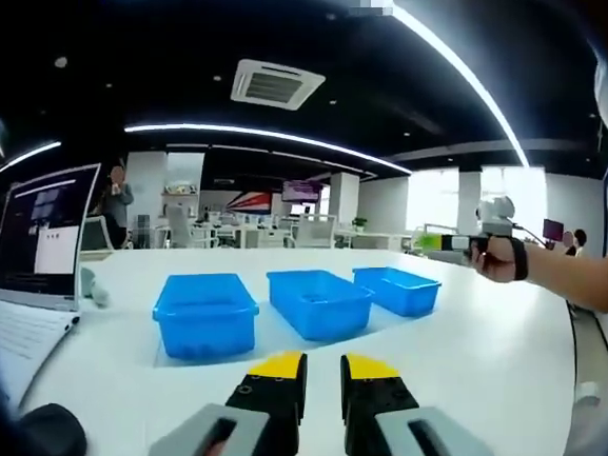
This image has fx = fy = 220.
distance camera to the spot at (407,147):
3962 mm
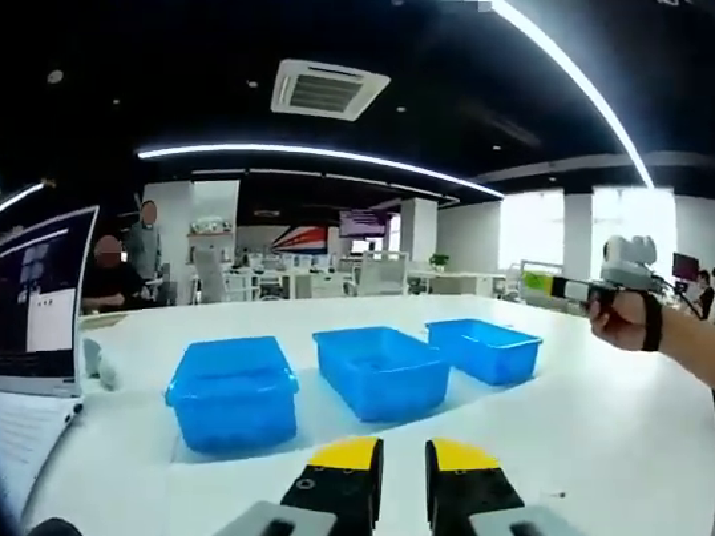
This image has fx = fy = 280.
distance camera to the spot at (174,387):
194 mm
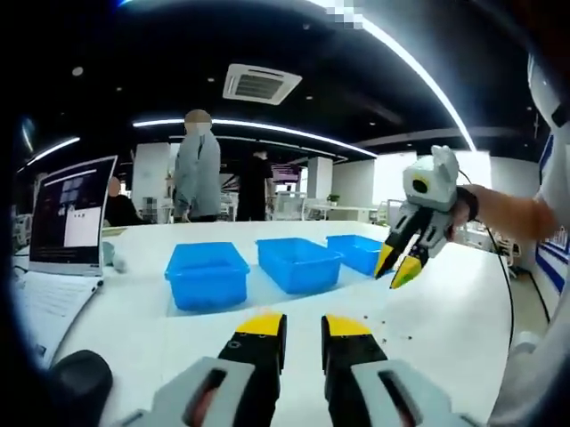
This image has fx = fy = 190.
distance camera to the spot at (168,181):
3103 mm
